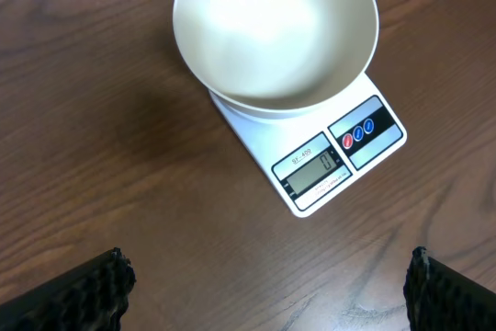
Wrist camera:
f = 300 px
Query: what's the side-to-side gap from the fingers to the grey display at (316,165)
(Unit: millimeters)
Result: 46 millimeters to the right.
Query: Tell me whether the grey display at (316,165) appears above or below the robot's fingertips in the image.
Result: In the image, the grey display at (316,165) is above the robot's fingertips.
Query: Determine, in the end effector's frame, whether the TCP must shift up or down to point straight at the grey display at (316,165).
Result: It's down.
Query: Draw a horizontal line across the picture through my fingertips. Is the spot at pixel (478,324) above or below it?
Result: The spot at pixel (478,324) appears below the fingertips in the picture.
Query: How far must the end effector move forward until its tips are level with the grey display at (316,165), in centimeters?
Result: 20.4 centimeters from the fingertips.
